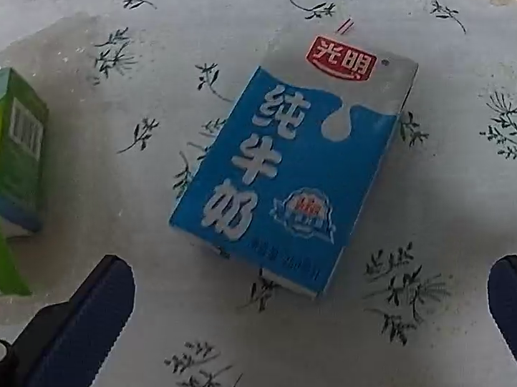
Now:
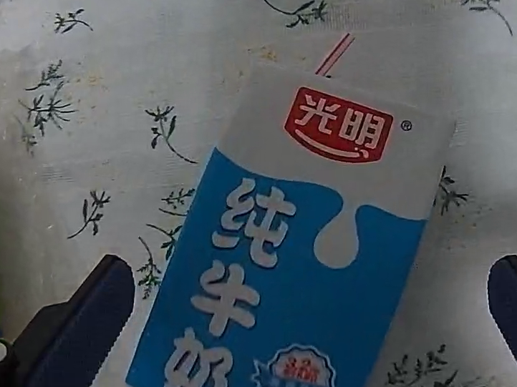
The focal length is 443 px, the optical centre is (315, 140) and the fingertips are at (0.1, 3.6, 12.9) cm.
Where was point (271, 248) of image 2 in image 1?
[292, 127]
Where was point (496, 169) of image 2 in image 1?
[450, 120]
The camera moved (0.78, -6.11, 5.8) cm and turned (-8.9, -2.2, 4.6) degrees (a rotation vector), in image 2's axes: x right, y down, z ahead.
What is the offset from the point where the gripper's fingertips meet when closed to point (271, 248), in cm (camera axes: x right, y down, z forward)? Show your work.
In image 1: (292, 127)
Lens distortion: small
With the camera's turn undone = (292, 127) rotated by (8.9, 2.2, -4.6) degrees = (305, 59)
Shift in y = 59 - 248 = -189 px
Pixels from centre = 59 - 140 = -81 px
Depth = (focal length * move down - pixels from centre * move ahead) / shift = (443 * (-6.11) - (-81) * 5.8) / (-189) = (-2706.73 - (-469.8)) / (-189) = -2236.93 / (-189) = 11.8 cm
Right of the camera = (x - centre x) * depth / focal length = (271 - 315) * 11.8 / 443 = -1.2 cm
Down from the camera = (y - centre y) * depth / focal length = (248 - 140) * 11.8 / 443 = 2.9 cm
From the fingertips = (right, down, depth) - fingertips = (-1.2, 2.9, 11.8) - (0.1, 3.6, 12.9) = (-1.3, -0.7, -1.1) cm
Between the fingers? yes
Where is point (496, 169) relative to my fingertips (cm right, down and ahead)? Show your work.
In image 1: (450, 120)
Lens distortion: large, but it has little effect on this depth
With the camera's turn undone = (450, 120) rotated by (8.9, 2.2, -4.6) degrees = (467, 37)
Shift in y = 37 - 169 = -132 px
Pixels from centre = 37 - 140 = -103 px
Depth = (focal length * move down - pixels from centre * move ahead) / shift = (443 * (-6.11) - (-103) * 5.8) / (-132) = (-2706.73 - (-597.4)) / (-132) = -2109.33 / (-132) = 16.0 cm
Right of the camera: about 7.0 cm
Down from the camera: about 1.1 cm
From the fingertips = (right, down, depth) - fingertips = (7.0, 1.1, 16.0) - (0.1, 3.6, 12.9) = (6.9, -2.5, 3.1) cm
Between the fingers? no
